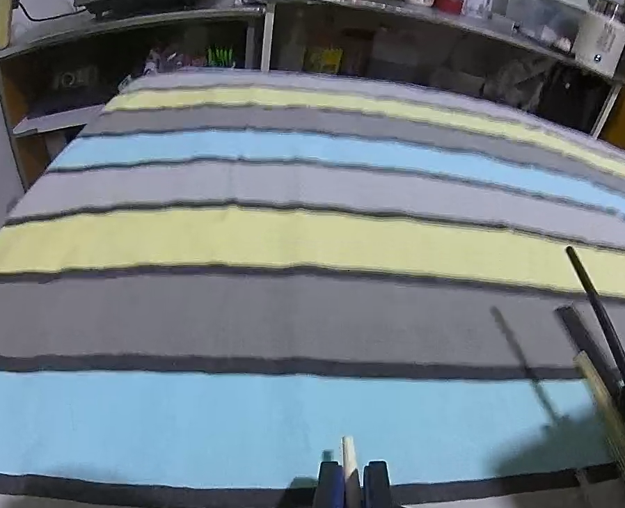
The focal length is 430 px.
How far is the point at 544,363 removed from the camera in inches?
6.60

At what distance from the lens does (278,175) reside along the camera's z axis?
0.256m

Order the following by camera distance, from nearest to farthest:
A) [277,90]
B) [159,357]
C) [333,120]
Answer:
[159,357] < [333,120] < [277,90]

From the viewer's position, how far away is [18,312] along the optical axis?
0.538ft

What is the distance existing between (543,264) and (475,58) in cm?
133.9

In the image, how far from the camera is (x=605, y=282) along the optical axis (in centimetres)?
21.9

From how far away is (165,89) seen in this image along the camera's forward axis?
0.370m

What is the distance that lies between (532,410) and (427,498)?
2.48 inches

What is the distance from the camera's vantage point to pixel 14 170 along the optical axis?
1.032 m

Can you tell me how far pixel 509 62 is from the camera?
1.244 meters

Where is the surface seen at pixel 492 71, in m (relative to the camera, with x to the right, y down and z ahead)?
(0.584, -0.669, 1.296)

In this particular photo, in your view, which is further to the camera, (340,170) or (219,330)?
(340,170)

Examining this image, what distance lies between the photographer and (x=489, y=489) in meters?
0.123

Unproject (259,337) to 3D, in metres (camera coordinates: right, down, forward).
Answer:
(-0.021, 0.032, 0.165)

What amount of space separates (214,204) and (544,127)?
1.245ft

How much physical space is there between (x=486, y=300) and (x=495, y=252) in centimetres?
4.2

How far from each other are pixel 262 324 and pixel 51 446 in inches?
3.79

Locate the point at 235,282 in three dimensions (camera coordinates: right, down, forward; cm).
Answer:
(-3.4, 1.2, 18.6)

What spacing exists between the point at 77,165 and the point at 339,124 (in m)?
0.194

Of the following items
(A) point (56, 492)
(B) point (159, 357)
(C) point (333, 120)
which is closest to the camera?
(A) point (56, 492)

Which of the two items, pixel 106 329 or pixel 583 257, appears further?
pixel 583 257

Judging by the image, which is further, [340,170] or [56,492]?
[340,170]

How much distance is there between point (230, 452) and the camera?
0.420 feet
